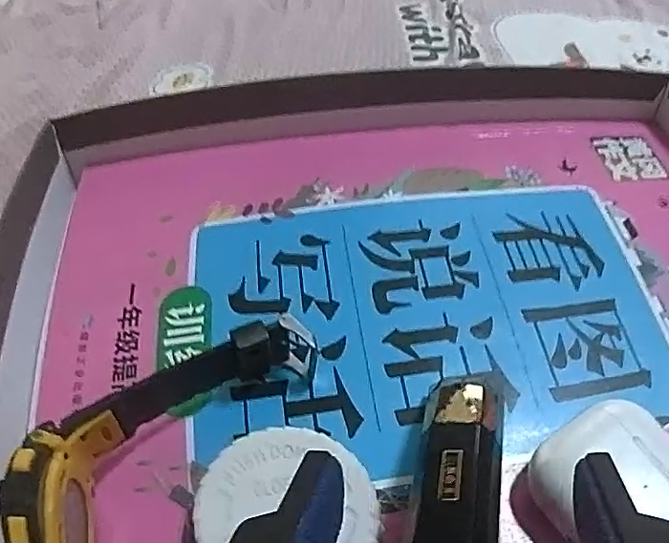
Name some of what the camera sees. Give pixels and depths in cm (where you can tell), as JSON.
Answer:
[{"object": "shallow box lid", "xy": [24, 271], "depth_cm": 20.8}, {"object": "yellow-and-black watch", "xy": [49, 518], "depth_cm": 12.3}, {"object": "white round cap", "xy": [243, 510]}]

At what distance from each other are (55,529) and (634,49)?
39.9 centimetres

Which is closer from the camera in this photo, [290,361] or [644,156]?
[290,361]

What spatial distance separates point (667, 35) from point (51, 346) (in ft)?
1.378

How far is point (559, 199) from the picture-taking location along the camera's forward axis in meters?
0.233

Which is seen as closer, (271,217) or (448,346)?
(448,346)

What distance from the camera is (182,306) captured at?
207 mm

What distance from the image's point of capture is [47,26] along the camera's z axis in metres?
0.354

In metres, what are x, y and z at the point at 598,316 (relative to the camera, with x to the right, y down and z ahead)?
(0.093, 0.015, 0.194)

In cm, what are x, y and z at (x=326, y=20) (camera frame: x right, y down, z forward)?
(-1.1, -15.6, 34.6)

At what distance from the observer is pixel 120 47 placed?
33.1 cm

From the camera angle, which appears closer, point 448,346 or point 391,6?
point 448,346

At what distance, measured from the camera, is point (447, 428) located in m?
0.143

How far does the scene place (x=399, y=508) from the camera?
156 mm

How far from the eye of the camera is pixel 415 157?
25.1 centimetres

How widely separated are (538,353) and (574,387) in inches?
0.67

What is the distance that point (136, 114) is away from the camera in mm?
246

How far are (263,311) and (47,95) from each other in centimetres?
20.6
